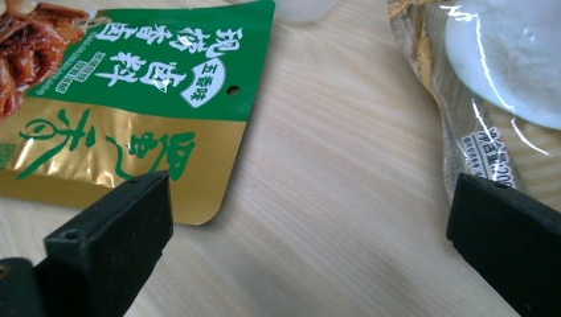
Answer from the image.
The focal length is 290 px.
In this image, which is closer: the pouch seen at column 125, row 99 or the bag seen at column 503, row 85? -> the bag
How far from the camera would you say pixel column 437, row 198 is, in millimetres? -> 131 millimetres
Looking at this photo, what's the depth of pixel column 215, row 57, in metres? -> 0.183 metres
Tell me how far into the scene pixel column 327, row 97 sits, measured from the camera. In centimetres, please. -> 17.0 centimetres
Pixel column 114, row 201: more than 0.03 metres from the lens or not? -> yes
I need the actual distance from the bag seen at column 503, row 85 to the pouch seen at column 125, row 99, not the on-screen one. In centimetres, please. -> 19.4 centimetres
